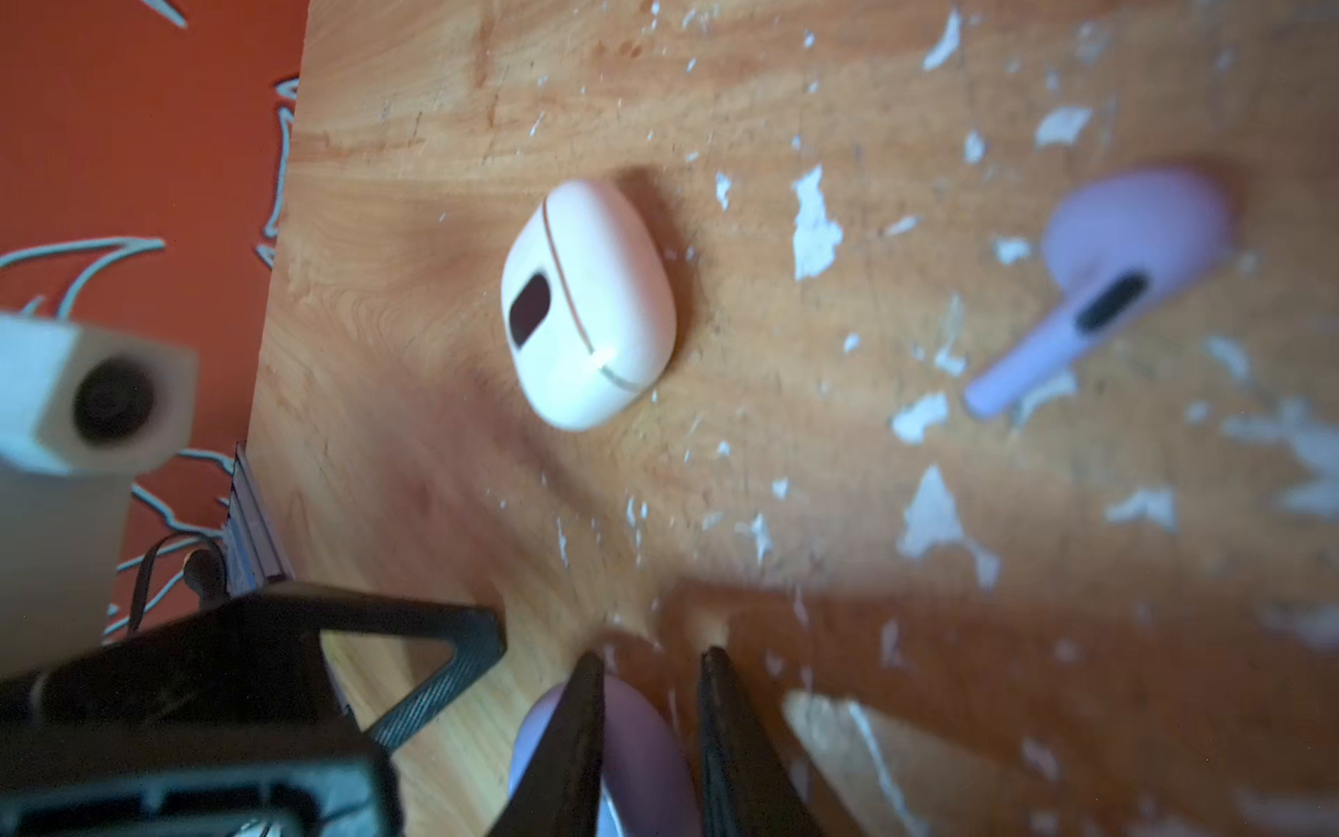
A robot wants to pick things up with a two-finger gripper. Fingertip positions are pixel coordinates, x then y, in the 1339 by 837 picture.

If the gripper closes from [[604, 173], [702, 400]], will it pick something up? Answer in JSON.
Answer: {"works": true}

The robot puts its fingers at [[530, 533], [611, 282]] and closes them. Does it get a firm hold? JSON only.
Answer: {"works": false, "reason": "finger_hits_object"}

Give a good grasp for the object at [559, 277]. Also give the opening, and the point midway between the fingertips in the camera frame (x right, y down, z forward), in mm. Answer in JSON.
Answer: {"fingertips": [[573, 451], [658, 165]], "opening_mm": 70, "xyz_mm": [-10, -21, 118]}

